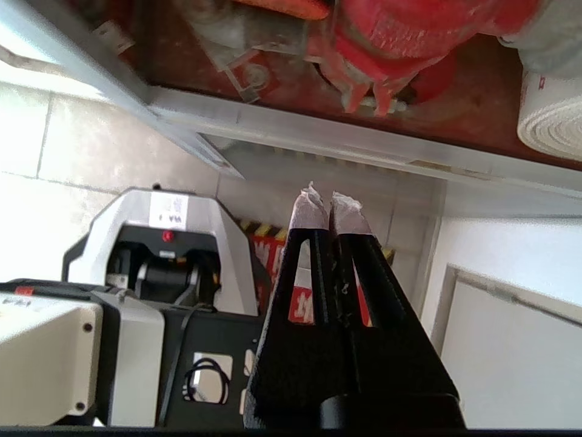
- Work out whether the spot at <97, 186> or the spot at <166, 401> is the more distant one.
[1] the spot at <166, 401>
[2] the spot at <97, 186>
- 2
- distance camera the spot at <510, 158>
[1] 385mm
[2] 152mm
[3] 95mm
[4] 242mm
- 1
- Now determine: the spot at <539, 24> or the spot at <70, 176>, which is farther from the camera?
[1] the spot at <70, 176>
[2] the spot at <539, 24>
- 1
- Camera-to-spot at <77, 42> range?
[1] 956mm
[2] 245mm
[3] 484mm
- 2
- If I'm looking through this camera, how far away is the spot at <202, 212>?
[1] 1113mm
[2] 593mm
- 1
